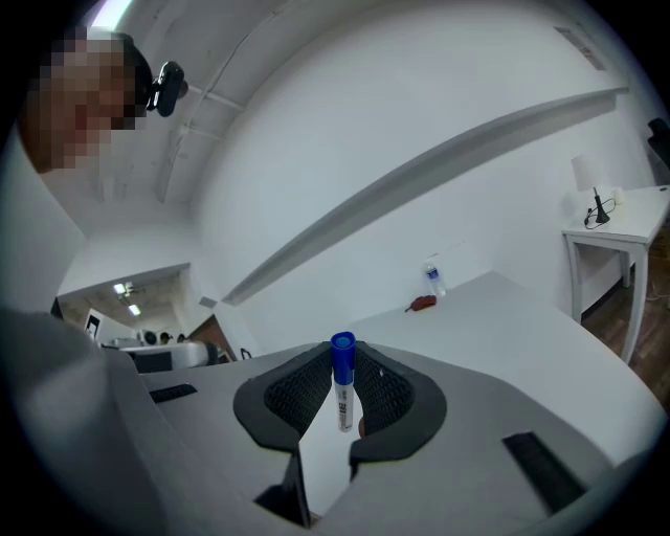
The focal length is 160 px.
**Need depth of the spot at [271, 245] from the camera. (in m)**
0.926 metres

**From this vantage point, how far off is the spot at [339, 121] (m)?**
0.611 metres

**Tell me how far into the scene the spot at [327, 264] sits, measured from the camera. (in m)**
0.941 metres

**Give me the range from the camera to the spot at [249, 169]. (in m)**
0.897 metres

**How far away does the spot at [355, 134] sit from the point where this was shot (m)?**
0.598 metres

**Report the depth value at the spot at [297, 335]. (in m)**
1.188 metres

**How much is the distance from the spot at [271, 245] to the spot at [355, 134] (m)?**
0.754 metres

